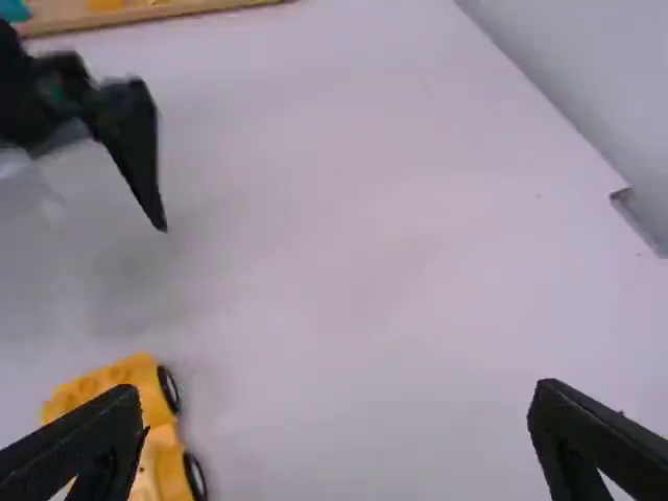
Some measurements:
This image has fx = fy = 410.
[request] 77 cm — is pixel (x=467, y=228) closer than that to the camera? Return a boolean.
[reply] true
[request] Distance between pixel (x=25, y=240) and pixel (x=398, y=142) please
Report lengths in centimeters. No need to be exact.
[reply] I'd say 28 cm.
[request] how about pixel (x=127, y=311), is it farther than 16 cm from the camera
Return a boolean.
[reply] true
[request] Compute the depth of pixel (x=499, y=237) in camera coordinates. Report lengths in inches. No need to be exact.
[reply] 12 in, roughly.
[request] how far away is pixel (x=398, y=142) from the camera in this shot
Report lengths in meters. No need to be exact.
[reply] I'd estimate 0.35 m.
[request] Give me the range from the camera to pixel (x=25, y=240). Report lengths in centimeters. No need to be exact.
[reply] 27 cm from the camera.
